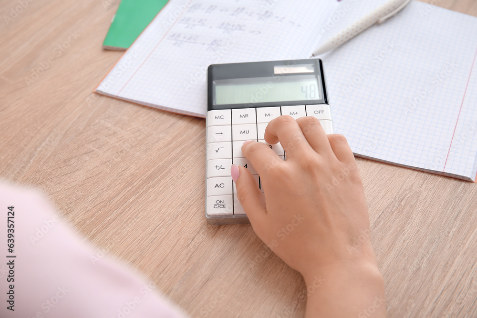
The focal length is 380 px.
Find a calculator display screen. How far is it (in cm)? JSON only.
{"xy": [267, 89], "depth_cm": 33.1}
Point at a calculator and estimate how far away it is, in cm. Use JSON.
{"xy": [251, 117], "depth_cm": 31.8}
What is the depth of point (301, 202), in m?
0.264
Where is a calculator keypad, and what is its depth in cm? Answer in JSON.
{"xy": [233, 142], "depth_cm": 30.9}
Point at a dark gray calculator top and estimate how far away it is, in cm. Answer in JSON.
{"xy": [266, 84], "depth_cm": 33.3}
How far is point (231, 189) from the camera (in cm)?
29.0
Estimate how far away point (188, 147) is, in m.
0.327
